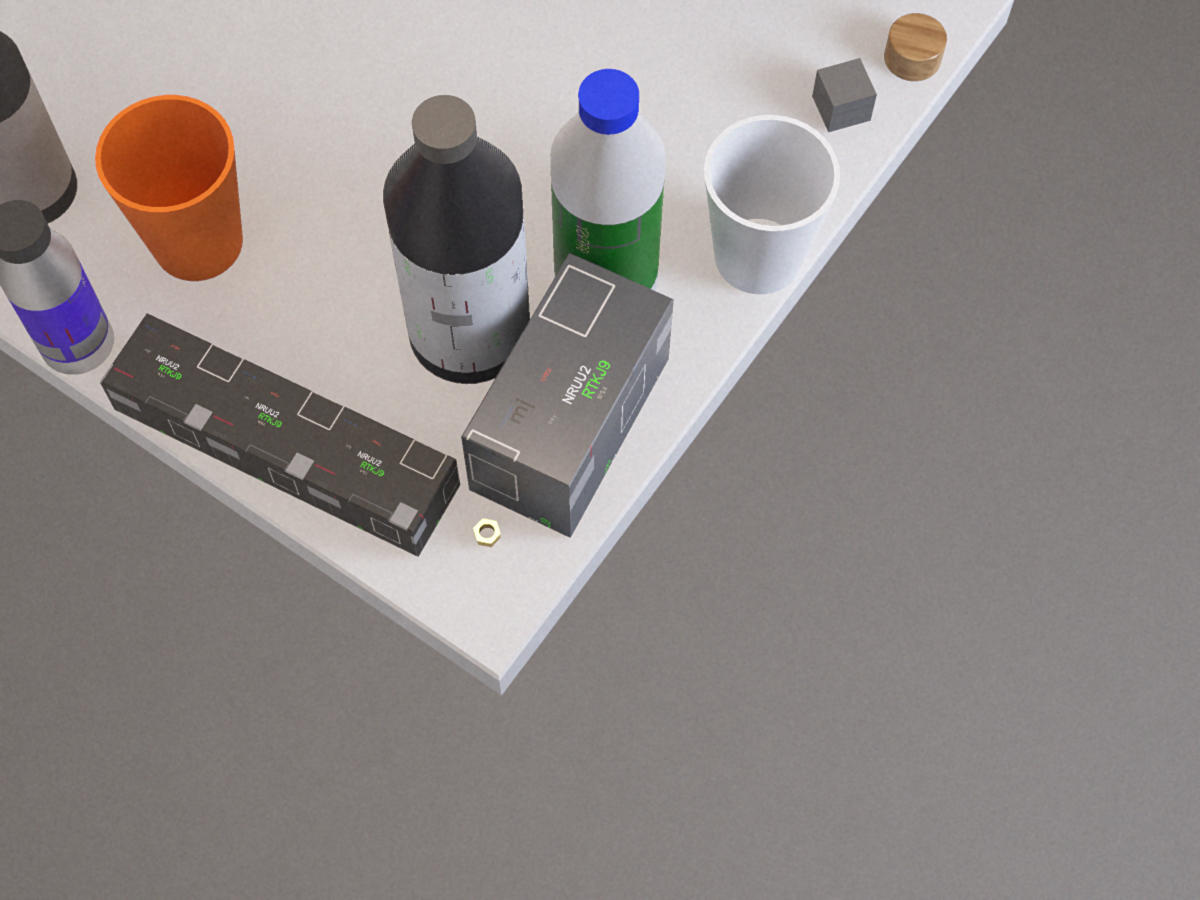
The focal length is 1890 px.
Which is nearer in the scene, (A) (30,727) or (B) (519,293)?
(B) (519,293)

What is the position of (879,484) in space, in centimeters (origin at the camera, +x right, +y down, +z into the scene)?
(27.4, 3.4, 185.7)

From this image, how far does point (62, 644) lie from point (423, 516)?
2.975 ft

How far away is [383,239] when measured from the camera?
110.1cm

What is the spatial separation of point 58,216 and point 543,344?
12.52 inches

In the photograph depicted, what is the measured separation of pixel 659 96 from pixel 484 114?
0.348 ft

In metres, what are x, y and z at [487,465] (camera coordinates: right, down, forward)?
(-0.059, 0.008, 0.989)

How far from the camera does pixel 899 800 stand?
5.672 feet

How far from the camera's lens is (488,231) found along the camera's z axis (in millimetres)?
929

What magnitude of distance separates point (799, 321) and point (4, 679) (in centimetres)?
85.0

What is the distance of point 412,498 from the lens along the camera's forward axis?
995 mm

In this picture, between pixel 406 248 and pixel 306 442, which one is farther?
pixel 306 442

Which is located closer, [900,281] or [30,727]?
[30,727]

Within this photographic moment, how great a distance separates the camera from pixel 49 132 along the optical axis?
1057mm

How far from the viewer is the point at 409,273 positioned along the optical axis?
96.6 cm

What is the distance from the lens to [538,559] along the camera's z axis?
1020 millimetres

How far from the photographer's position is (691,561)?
1.823m

